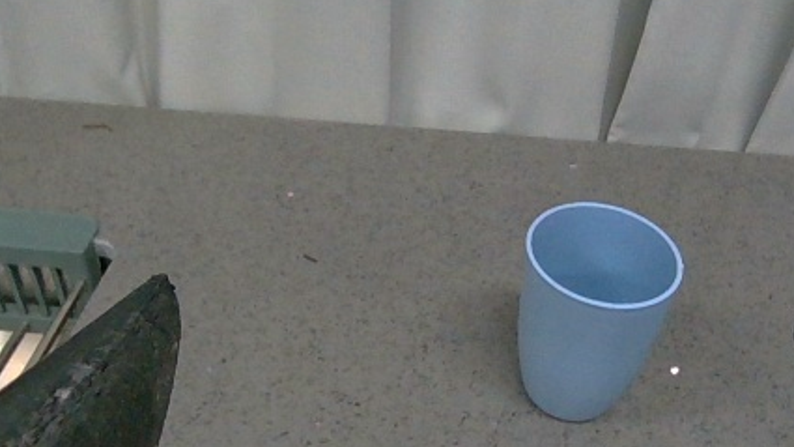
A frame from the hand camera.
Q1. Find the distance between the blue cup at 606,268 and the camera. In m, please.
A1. 0.416 meters

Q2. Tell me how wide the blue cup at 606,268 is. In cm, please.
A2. 7.1 centimeters

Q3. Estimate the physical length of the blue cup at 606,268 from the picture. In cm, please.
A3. 11.6 centimeters

